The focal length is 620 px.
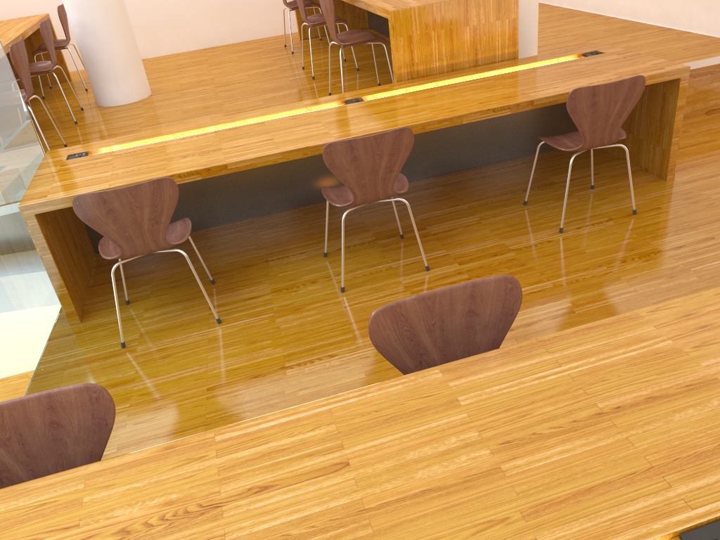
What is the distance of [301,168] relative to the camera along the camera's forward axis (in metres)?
3.57

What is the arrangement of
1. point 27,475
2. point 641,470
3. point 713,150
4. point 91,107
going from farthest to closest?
point 91,107 → point 713,150 → point 27,475 → point 641,470

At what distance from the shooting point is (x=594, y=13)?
567 centimetres

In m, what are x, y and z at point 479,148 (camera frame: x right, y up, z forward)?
(0.73, 0.75, 3.81)

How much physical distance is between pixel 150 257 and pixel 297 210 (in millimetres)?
864

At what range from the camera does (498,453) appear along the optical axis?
3.76 ft

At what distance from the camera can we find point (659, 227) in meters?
2.98

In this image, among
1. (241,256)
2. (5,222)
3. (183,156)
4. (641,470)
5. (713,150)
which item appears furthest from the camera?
(713,150)

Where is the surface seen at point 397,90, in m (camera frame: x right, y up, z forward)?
(0.20, 0.98, 3.39)

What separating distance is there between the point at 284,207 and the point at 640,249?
1.92 meters

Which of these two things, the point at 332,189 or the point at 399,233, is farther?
the point at 399,233

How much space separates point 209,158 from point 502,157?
6.32 feet

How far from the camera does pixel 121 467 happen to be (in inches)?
48.4

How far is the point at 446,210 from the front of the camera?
3.41 metres

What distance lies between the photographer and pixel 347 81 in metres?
4.61

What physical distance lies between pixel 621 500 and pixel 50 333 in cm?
255

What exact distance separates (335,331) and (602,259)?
124 cm

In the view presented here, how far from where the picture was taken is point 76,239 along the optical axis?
3142mm

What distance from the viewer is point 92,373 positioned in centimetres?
252

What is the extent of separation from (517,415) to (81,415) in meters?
0.92

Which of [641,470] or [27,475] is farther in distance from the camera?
[27,475]

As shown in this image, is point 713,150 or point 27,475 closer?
point 27,475

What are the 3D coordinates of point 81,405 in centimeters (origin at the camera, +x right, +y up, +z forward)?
(-60, -29, 134)
